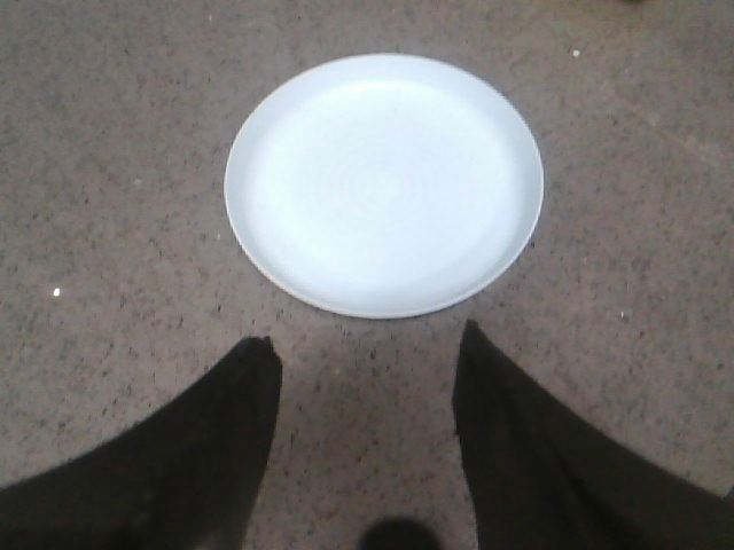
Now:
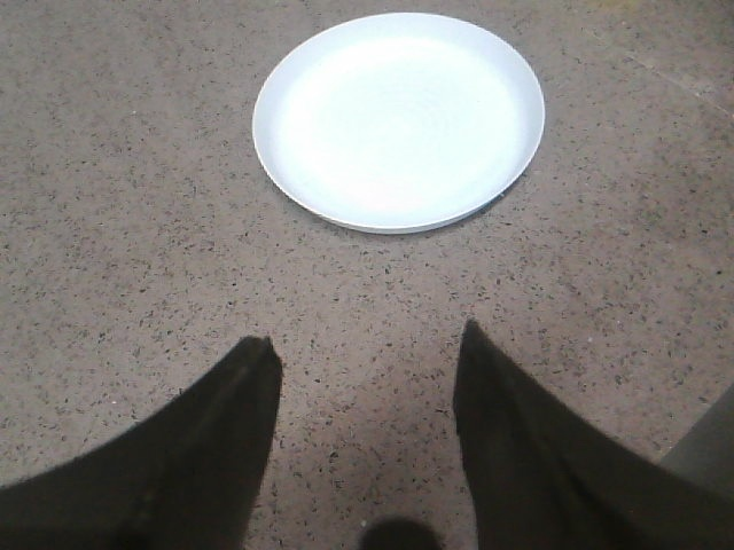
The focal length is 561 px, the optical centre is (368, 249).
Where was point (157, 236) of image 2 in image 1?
[118, 311]
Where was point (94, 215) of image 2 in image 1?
[46, 284]
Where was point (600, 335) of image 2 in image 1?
hidden
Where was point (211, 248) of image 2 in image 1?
[178, 326]
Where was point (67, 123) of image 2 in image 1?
[14, 166]
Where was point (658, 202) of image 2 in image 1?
[660, 284]
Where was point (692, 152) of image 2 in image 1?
[695, 227]
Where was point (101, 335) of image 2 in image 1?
[55, 432]
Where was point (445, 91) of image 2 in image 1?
[435, 144]
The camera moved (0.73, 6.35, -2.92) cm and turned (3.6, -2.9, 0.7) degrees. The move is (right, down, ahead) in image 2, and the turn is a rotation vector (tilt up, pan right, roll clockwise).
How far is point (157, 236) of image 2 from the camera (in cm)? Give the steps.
In image 1: (118, 311)
Lens distortion: small
Without the rotation = (118, 311) rotated by (-3.6, 2.9, -0.7) degrees = (150, 348)
Disparity in y = 348 - 236 = 112 px
Pixels from centre = 348 - 249 = 99 px
Depth = (focal length * move down - pixels from centre * move ahead) / disparity = (561 * 6.35 - 99 * (-2.92)) / 112 = (3562.35 - (-289.08)) / 112 = 3851.43 / 112 = 34.4 cm
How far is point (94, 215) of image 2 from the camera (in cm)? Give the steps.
In image 1: (46, 284)
Lens distortion: small
Without the rotation = (46, 284) rotated by (-3.6, 2.9, -0.7) degrees = (82, 322)
Disparity in y = 322 - 215 = 107 px
Pixels from centre = 322 - 249 = 73 px
Depth = (focal length * move down - pixels from centre * move ahead) / disparity = (561 * 6.35 - 73 * (-2.92)) / 107 = (3562.35 - (-213.16)) / 107 = 3775.51 / 107 = 35.3 cm
